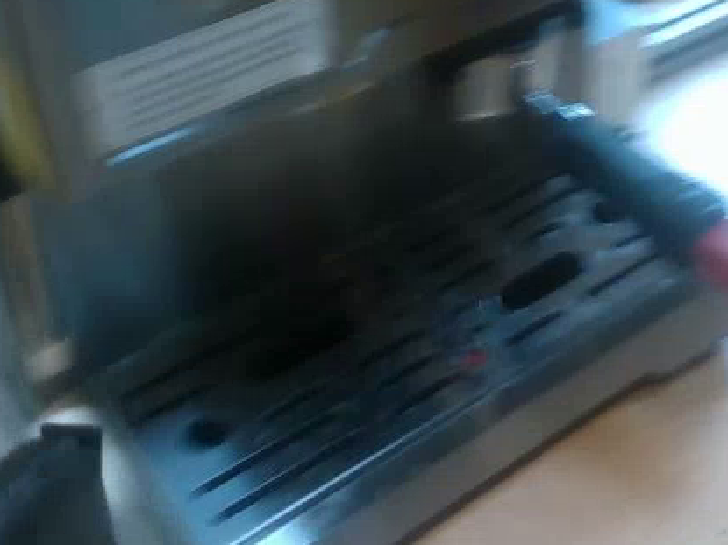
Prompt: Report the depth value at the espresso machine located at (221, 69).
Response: about 28.9 cm

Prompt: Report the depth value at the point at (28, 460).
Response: about 11.0 cm

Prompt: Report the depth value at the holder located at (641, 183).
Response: about 38.5 cm

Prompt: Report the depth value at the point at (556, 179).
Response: about 55.0 cm

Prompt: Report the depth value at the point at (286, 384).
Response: about 45.5 cm

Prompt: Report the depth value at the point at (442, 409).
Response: about 44.1 cm

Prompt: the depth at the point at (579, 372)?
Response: about 46.5 cm

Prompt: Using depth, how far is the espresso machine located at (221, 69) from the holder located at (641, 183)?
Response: about 17.1 cm

